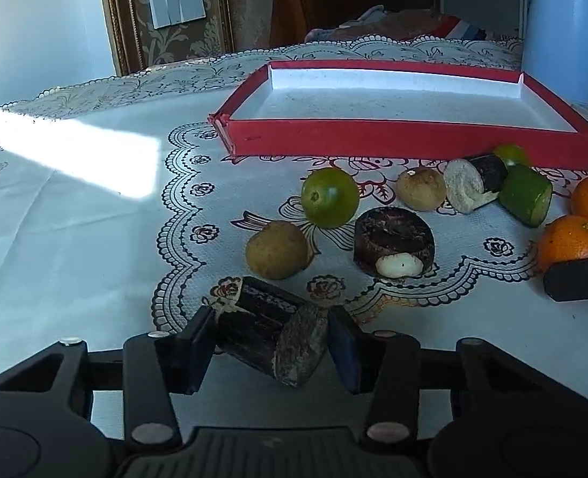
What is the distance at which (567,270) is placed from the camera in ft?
0.49

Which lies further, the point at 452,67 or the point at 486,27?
the point at 486,27

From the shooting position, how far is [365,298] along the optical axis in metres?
0.18

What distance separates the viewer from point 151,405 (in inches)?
2.73

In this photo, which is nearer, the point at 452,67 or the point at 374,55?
the point at 452,67

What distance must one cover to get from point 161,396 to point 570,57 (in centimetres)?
58.5

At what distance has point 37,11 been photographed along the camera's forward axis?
0.60 metres

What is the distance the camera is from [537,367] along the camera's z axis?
0.14 m

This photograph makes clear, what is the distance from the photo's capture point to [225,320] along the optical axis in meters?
0.14

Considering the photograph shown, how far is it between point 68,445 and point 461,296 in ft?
0.56

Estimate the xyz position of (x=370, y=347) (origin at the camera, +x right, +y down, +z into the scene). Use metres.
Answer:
(0.021, 0.029, 0.104)

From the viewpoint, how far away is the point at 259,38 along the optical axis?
3.956 ft

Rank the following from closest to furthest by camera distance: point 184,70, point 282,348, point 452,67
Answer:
point 282,348 → point 452,67 → point 184,70

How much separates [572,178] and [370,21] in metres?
1.43

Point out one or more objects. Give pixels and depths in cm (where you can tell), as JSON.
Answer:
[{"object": "lace tablecloth", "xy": [61, 238]}, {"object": "light blue kettle", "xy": [574, 23], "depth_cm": 37.9}]

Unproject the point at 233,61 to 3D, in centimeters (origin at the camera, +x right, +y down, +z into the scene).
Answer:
(-9.6, -28.5, 59.9)

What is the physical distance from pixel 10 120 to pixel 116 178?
0.37 metres

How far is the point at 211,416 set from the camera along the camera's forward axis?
13.7 centimetres
